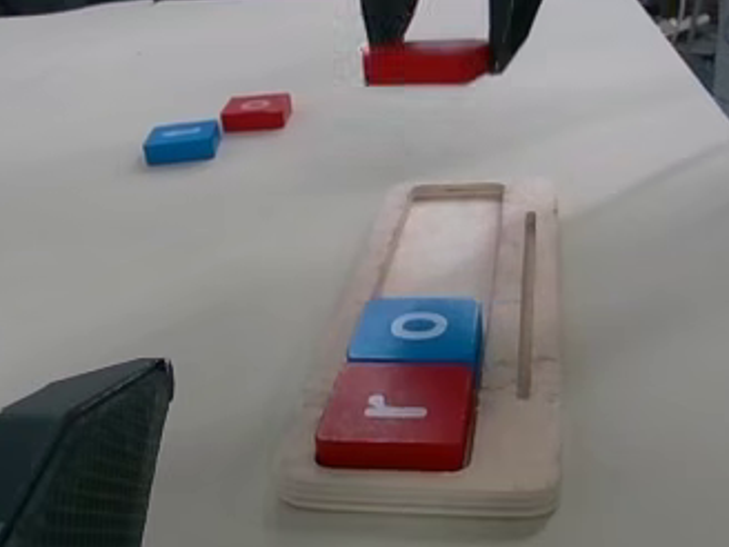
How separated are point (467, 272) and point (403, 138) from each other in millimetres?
142

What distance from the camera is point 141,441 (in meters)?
0.093

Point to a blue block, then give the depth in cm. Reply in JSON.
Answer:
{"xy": [181, 141], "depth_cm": 38.4}

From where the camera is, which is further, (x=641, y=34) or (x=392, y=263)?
(x=641, y=34)

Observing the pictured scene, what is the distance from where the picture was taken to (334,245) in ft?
0.967

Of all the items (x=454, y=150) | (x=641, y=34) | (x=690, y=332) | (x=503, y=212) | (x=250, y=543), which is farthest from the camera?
(x=641, y=34)

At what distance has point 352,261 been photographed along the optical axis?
0.284m

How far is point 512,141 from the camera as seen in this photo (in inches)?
14.40

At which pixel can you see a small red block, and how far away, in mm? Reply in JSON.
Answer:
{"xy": [256, 110], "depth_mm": 413}

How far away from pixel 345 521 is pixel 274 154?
0.772 feet

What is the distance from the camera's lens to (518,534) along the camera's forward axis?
0.166m

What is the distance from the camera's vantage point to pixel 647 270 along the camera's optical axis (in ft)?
0.844

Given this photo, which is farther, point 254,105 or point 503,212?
point 254,105

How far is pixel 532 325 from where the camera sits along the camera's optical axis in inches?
8.63

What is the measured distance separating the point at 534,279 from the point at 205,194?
15.8 centimetres

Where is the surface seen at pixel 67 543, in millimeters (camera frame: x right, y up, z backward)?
(-24, -22, -71)

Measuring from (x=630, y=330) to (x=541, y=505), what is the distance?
7.7cm

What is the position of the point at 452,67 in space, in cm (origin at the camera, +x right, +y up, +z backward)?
(2.8, 6.5, -28.0)

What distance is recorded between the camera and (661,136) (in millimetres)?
355
